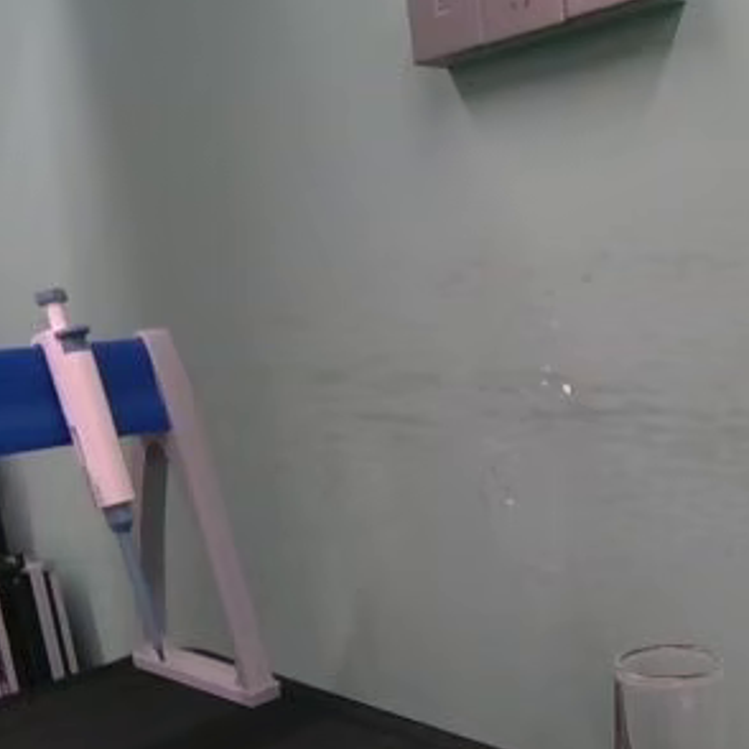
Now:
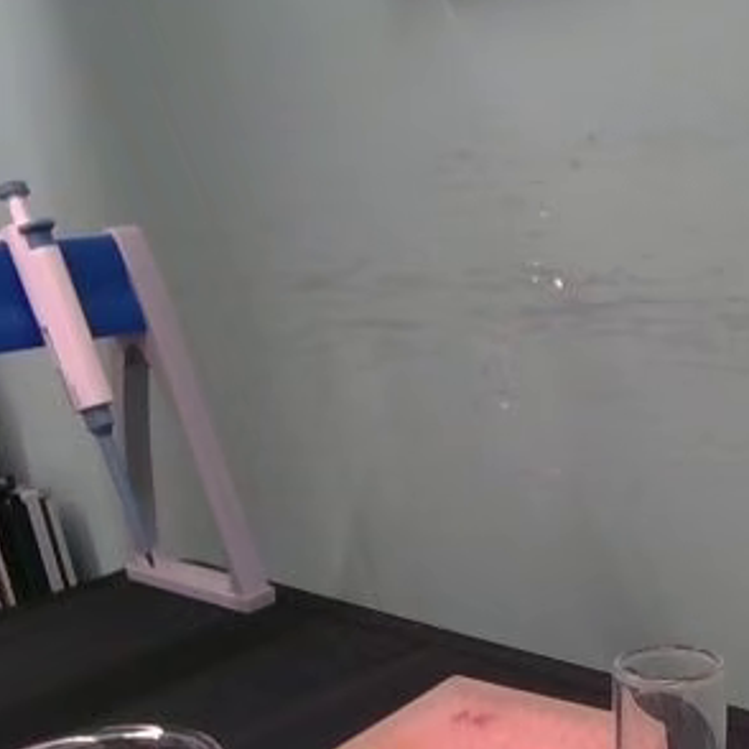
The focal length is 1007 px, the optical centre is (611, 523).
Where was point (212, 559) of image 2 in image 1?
[217, 648]
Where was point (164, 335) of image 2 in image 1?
[185, 432]
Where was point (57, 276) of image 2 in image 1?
[88, 379]
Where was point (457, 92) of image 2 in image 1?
[476, 206]
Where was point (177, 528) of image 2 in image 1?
[179, 607]
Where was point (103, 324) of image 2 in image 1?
[128, 424]
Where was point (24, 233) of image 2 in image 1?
[59, 338]
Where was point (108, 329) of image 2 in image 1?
[133, 428]
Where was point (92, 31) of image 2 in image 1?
[128, 131]
